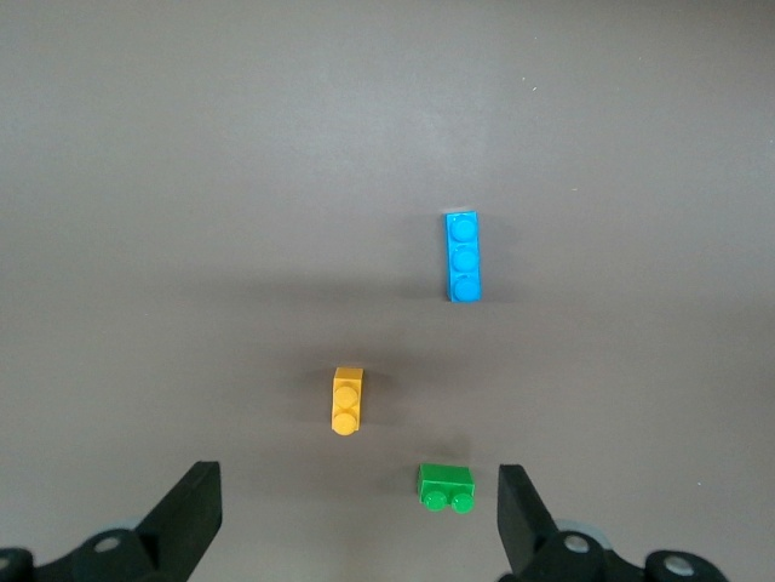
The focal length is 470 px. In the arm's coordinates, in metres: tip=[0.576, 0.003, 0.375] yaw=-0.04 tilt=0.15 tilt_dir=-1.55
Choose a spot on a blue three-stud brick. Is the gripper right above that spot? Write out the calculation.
Blue three-stud brick: at (461, 257)
Spot straight below the gripper: (379, 273)
Offset right in the image ≈ 0.086 m
Offset up in the image ≈ 0.024 m
Image right, in the arm's axes = (cos(yaw), sin(yaw)) = (cos(-0.04), sin(-0.04)) = (0.999, -0.040)
Image up, in the arm's axes = (-sin(yaw), cos(yaw)) = (0.040, 0.999)
Move = offset right × image right + offset up × image up = 0.086 × (0.999, -0.040) + 0.024 × (0.040, 0.999) = (0.087, 0.021) m
New position = tip + move = (0.576, 0.003) + (0.087, 0.021) = (0.663, 0.024) m
Length of the move = √(0.087² + 0.021²) = 0.089 m
Lined up (within 0.02 m)? 0.089 ≥ 0.02, so no
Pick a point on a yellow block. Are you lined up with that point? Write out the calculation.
Yellow block: at (346, 400)
Spot straight below the gripper: (379, 273)
Offset right in the image ≈ -0.037 m
Offset up in the image ≈ -0.130 m
Image right, in the arm's axes = (cos(yaw), sin(yaw)) = (cos(-0.04), sin(-0.04)) = (0.999, -0.040)
Image up, in the arm's axes = (-sin(yaw), cos(yaw)) = (0.040, 0.999)
Move = offset right × image right + offset up × image up = -0.037 × (0.999, -0.040) + (-0.130) × (0.040, 0.999) = (-0.042, -0.128) m
New position = tip + move = (0.576, 0.003) + (-0.042, -0.128) = (0.534, -0.125) m
Length of the move = √((-0.042)² + (-0.128)²) = 0.135 m
Lined up (within 0.02 m)? 0.135 ≥ 0.02, so no
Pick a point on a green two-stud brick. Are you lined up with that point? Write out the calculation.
Green two-stud brick: at (446, 488)
Spot straight below the gripper: (379, 273)
Offset right in the image ≈ 0.074 m
Offset up in the image ≈ -0.249 m
Image right, in the arm's axes = (cos(yaw), sin(yaw)) = (cos(-0.04), sin(-0.04)) = (0.999, -0.040)
Image up, in the arm's axes = (-sin(yaw), cos(yaw)) = (0.040, 0.999)
Move = offset right × image right + offset up × image up = 0.074 × (0.999, -0.040) + (-0.249) × (0.040, 0.999) = (0.064, -0.252) m
New position = tip + move = (0.576, 0.003) + (0.064, -0.252) = (0.640, -0.249) m
Length of the move = √(0.064² + (-0.252)²) = 0.260 m
Lined up (within 0.02 m)? 0.260 ≥ 0.02, so no
